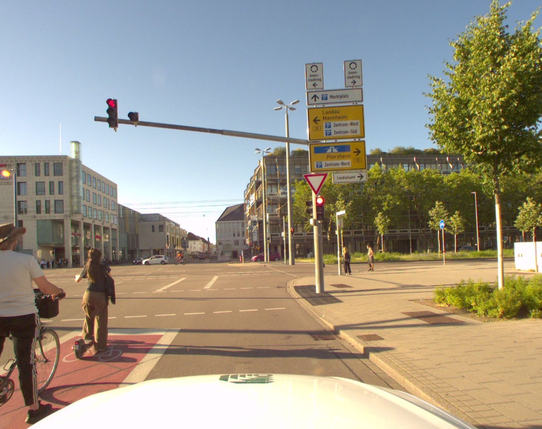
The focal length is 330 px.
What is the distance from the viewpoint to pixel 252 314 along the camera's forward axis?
755 cm

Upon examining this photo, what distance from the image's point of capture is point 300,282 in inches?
578

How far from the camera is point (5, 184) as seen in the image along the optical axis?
5742 cm

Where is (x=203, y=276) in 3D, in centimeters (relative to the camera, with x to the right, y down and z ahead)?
(-412, 373, 1924)

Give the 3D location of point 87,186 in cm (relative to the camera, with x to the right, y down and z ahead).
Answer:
(-3967, -599, 6828)

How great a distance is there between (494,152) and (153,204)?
30532 mm

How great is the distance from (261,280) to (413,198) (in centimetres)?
6511

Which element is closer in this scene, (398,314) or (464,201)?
(398,314)

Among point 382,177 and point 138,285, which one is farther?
point 382,177

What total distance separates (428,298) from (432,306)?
1.20 metres

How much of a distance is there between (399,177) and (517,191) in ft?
94.1

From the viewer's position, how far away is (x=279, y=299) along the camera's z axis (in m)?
9.88

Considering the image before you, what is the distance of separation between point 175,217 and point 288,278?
75.0ft

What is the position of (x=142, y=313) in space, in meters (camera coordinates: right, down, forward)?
(-3.18, 2.39, 7.63)

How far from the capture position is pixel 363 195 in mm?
69883

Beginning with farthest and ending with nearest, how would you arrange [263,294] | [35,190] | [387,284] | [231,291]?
1. [35,190]
2. [387,284]
3. [231,291]
4. [263,294]

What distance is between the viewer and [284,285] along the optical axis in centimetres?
1396

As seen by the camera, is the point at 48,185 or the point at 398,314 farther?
the point at 48,185

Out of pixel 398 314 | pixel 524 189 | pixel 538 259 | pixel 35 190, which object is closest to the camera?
pixel 398 314

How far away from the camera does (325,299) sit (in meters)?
9.62

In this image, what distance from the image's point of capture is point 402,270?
20.3m

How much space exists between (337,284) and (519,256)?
10266 millimetres

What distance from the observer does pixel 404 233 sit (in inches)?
2836
